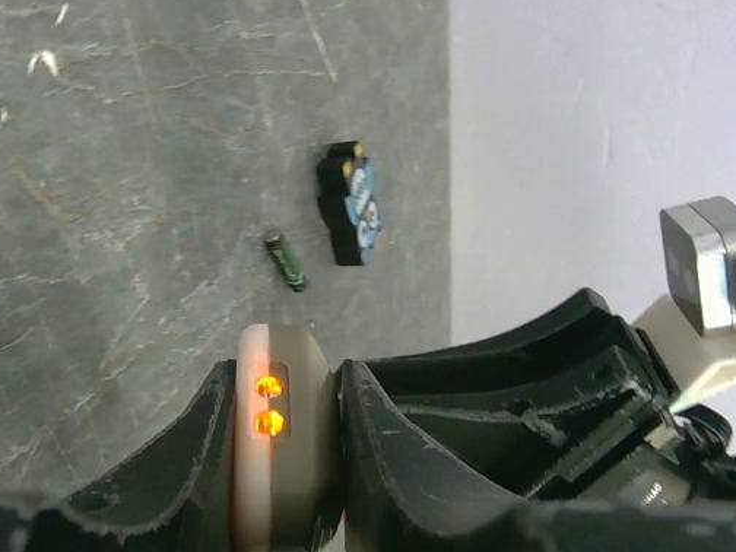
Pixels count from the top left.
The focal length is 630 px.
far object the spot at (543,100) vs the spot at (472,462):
The spot at (543,100)
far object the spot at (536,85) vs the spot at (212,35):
The spot at (536,85)
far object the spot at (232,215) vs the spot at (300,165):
The spot at (300,165)
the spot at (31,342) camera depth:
18.2 cm
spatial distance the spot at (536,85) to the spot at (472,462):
58.2 cm
